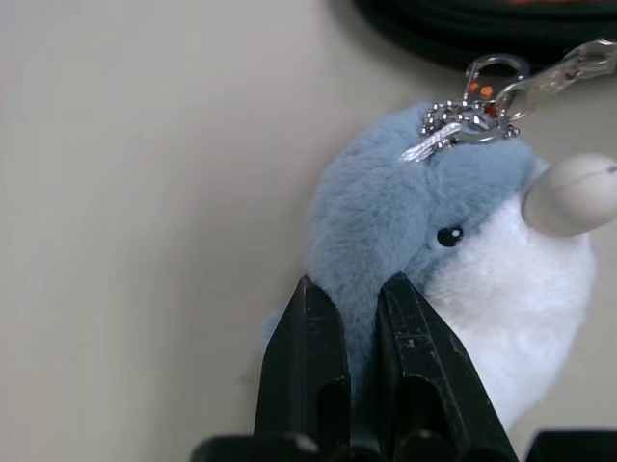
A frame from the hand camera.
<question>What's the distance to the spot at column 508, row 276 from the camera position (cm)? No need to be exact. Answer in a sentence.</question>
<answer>The distance between the lens and the spot at column 508, row 276 is 9 centimetres.</answer>
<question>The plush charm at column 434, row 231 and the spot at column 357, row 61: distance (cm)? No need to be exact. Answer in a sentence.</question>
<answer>The segment joining the plush charm at column 434, row 231 and the spot at column 357, row 61 has a length of 9 centimetres.</answer>
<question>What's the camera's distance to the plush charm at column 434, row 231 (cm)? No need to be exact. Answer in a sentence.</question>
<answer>The depth of the plush charm at column 434, row 231 is 9 centimetres.</answer>
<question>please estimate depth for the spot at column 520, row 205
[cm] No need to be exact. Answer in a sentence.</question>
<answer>The spot at column 520, row 205 is at a depth of 9 centimetres.</answer>
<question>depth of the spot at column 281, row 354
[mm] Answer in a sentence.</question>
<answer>The estimated depth of the spot at column 281, row 354 from the camera is 67 millimetres.</answer>
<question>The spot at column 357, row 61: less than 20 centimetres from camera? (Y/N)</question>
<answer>Y.</answer>
